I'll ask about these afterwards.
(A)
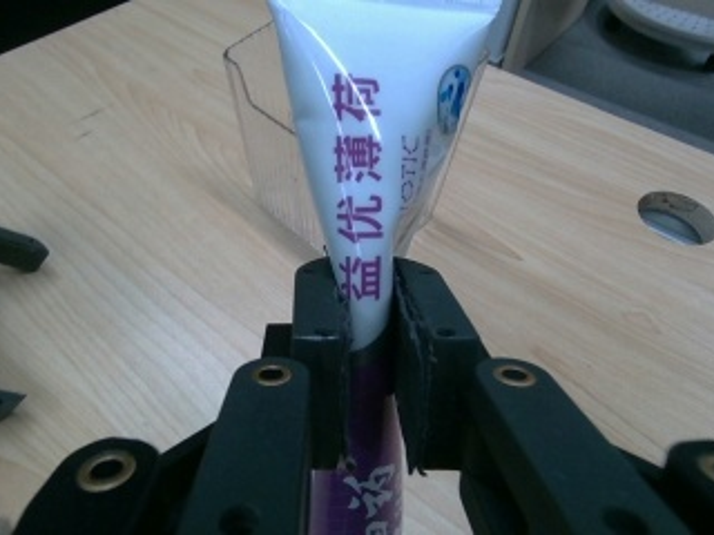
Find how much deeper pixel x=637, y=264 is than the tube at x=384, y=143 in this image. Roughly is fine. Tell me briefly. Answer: 9 in farther.
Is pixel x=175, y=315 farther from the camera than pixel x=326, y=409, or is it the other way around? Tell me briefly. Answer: pixel x=175, y=315
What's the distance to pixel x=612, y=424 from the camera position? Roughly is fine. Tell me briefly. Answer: 10 in.
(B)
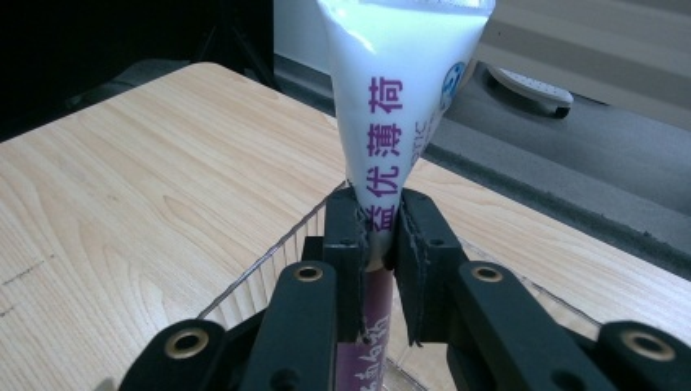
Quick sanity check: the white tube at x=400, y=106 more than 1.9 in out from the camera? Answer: yes
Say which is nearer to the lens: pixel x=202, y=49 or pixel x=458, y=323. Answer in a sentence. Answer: That's pixel x=458, y=323.
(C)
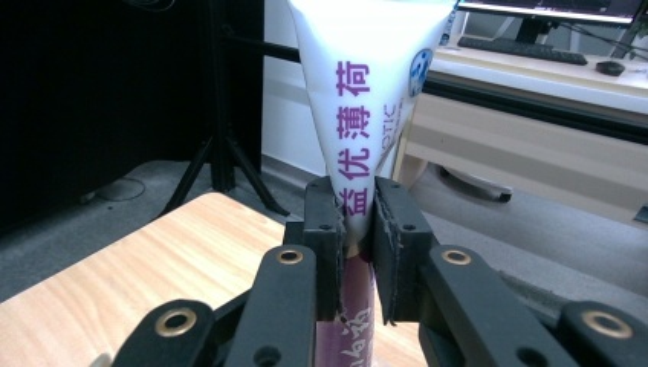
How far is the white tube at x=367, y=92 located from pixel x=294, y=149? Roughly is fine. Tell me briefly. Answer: ~62 in
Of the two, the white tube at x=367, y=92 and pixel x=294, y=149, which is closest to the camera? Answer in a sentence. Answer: The white tube at x=367, y=92 is closer to the camera.
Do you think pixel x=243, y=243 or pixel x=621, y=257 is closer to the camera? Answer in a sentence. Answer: Pixel x=243, y=243 is closest.
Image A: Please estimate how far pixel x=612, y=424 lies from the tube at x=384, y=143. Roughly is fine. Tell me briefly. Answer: Roughly 9 in in a straight line.
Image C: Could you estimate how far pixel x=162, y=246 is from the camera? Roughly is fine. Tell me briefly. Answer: Close to 18 in.
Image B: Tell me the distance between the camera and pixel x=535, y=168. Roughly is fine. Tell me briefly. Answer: 51 in from the camera.
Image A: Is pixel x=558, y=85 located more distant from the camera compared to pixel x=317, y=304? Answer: yes
